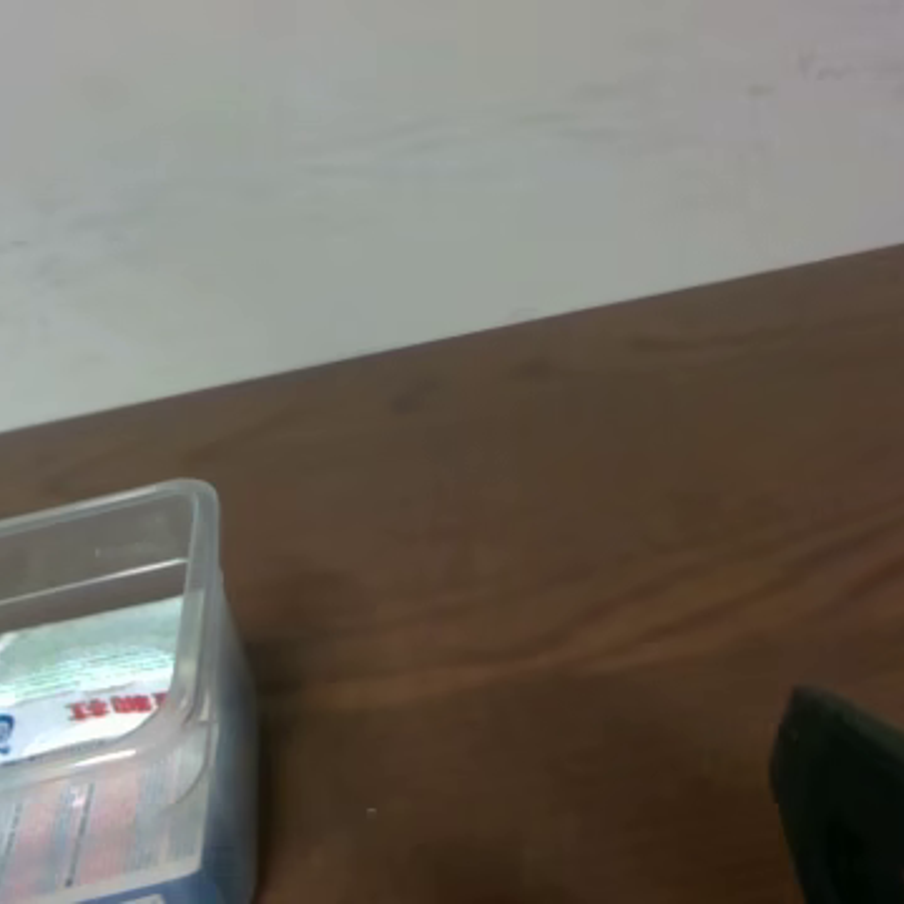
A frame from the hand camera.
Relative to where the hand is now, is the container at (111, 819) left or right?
left

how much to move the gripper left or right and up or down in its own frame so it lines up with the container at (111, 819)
7.8 cm to the left / 13.0 cm down

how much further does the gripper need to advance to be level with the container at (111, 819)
10.2 cm

